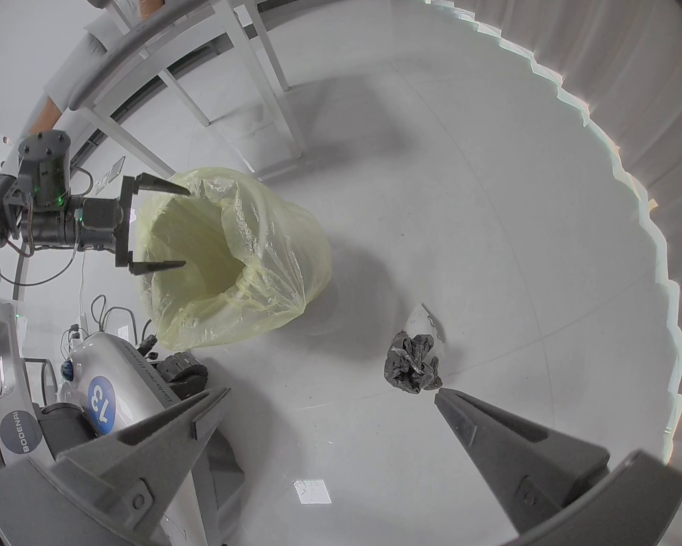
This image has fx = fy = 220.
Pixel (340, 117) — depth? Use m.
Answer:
It's about 0.570 meters away.
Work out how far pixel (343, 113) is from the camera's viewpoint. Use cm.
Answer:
It's 57.4 centimeters away.
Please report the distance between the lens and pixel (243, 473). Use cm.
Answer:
Looks like 34.5 centimeters.
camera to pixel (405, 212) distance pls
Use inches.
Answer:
Its depth is about 18.5 inches.
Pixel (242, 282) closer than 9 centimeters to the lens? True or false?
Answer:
False
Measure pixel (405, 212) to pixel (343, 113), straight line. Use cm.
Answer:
About 37.7 centimeters apart.
